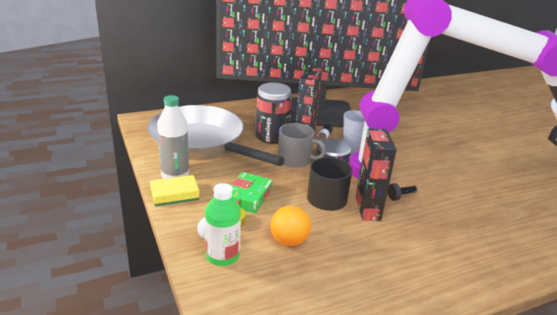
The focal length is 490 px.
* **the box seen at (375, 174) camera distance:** 947 mm.
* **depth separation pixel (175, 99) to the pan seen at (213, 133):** 269 mm.
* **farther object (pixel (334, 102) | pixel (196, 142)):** Pixel (334, 102).
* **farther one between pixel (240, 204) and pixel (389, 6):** Pixel (389, 6).
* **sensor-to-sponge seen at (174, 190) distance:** 1011 mm.
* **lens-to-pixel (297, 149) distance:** 1143 mm.
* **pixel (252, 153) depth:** 1105 mm.
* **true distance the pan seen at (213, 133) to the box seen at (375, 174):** 501 mm.
